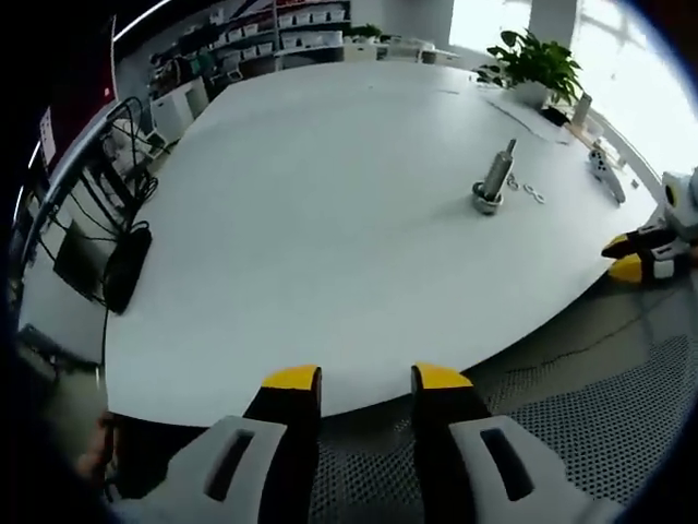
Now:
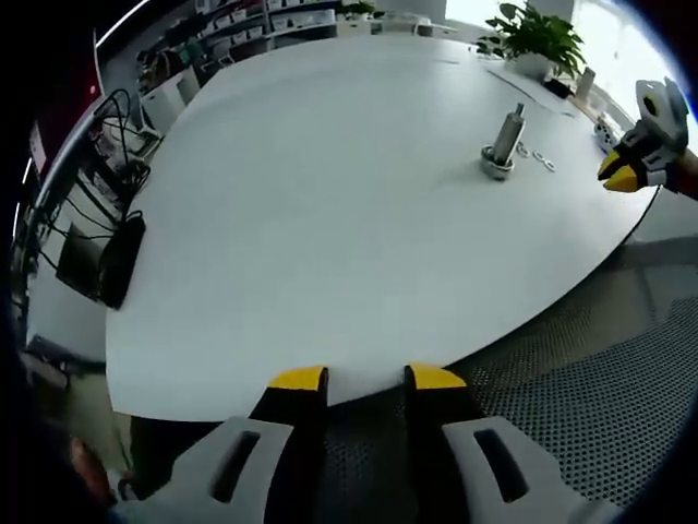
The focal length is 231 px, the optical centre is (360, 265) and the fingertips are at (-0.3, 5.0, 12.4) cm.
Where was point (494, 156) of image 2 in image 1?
[484, 192]
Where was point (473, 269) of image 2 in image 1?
[461, 298]
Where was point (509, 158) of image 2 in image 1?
[499, 194]
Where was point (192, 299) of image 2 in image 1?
[195, 310]
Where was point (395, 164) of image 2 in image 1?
[391, 197]
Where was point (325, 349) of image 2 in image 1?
[322, 356]
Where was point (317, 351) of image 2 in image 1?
[314, 358]
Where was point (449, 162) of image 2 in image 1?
[443, 196]
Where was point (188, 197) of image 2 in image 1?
[194, 212]
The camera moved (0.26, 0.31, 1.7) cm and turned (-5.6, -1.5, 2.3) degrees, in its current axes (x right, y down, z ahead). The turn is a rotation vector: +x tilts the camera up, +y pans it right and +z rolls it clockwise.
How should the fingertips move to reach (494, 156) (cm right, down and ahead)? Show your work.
Match in image 1: (484, 192)
Lens distortion: too large to triangulate
Depth ≈ 17.3 cm
Right of the camera ≈ 12.6 cm
Down from the camera ≈ -10.3 cm
Offset = (right, down, depth) − fingertips = (12.6, -10.3, 17.3) − (-0.3, 5.0, 12.4) = (12.9, -15.3, 4.9) cm
Is that point where the fingertips would close? no
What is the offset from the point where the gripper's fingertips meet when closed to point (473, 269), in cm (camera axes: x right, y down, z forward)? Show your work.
Match in image 1: (461, 298)
Lens distortion: small
With the camera's turn undone = (461, 298) rotated by (5.6, 1.5, -2.3) degrees = (468, 271)
Shift in x = 468 − 473 = -5 px, too small to triangulate
Depth ≈ 15.0 cm
Right of the camera ≈ 8.0 cm
Down from the camera ≈ 0.2 cm
Offset = (right, down, depth) − fingertips = (8.0, 0.2, 15.0) − (-0.3, 5.0, 12.4) = (8.3, -4.8, 2.6) cm
Is that point where the fingertips would close? no
